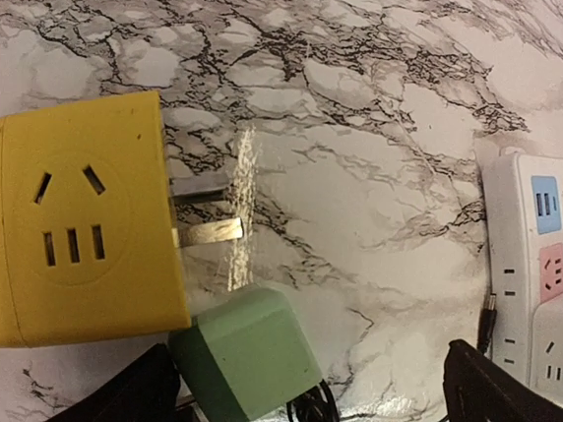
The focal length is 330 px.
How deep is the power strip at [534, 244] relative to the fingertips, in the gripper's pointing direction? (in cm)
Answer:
~6.5 centimetres
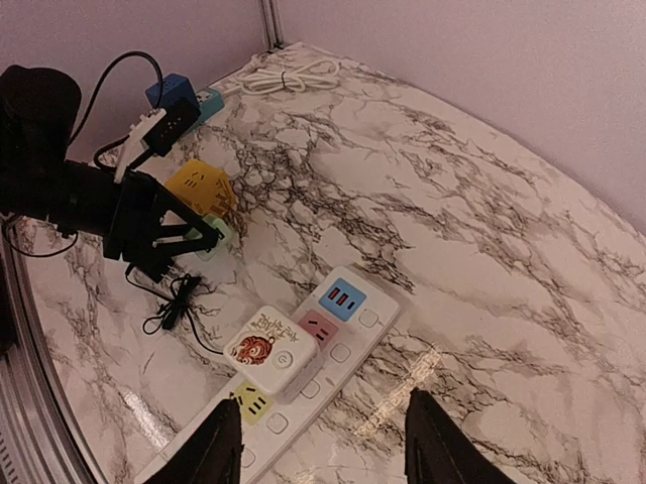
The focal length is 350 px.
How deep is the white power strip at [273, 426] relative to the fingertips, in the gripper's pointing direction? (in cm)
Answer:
~10.6 centimetres
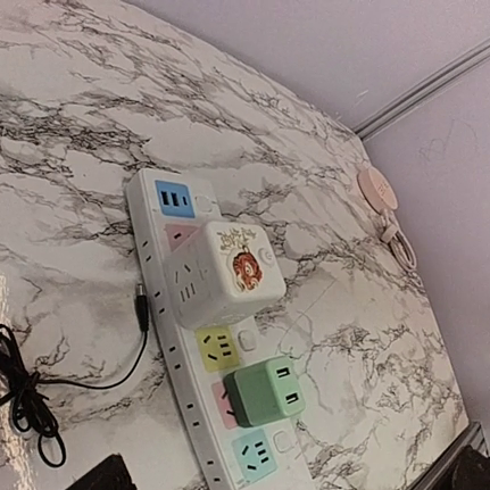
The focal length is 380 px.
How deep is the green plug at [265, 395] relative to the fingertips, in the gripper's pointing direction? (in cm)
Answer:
~12.3 centimetres
